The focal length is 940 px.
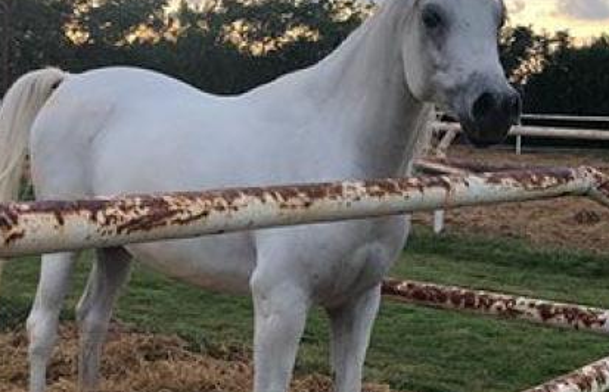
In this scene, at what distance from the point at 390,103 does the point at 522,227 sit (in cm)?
659

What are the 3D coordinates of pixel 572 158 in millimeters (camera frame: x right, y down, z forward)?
(5308, -747, 18864)

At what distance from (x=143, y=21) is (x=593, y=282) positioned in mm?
27705

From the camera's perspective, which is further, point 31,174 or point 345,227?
point 31,174

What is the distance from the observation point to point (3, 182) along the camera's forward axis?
12.1ft

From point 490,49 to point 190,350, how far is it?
275 cm

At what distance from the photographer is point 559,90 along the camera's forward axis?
2446cm

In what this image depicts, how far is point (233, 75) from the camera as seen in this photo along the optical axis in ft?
91.0

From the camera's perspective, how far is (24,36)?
92.0 feet

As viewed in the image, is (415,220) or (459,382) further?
(415,220)

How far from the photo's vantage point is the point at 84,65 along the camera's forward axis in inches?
1138

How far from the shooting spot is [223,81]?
2780cm

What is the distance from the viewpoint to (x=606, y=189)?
8.45 ft

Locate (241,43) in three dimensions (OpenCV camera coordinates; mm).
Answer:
(-2090, -5028, 30907)

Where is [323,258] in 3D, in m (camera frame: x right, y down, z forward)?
(0.05, 0.18, 2.68)

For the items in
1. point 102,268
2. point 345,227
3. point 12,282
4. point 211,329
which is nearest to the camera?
point 345,227

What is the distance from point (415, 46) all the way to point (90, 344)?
189 cm

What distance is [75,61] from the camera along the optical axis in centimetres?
2879

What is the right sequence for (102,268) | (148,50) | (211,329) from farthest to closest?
(148,50) → (211,329) → (102,268)

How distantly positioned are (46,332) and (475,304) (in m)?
1.63

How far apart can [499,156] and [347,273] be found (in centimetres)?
1668

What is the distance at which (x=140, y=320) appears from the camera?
5.43 meters

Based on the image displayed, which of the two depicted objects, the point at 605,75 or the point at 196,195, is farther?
the point at 605,75
